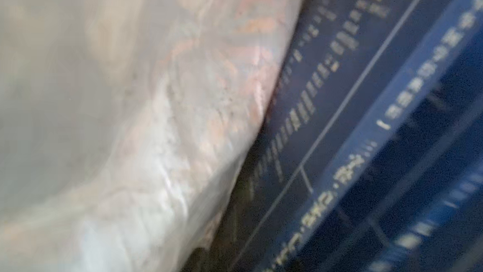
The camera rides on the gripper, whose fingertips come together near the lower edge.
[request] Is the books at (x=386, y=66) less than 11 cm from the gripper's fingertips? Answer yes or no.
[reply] Yes.
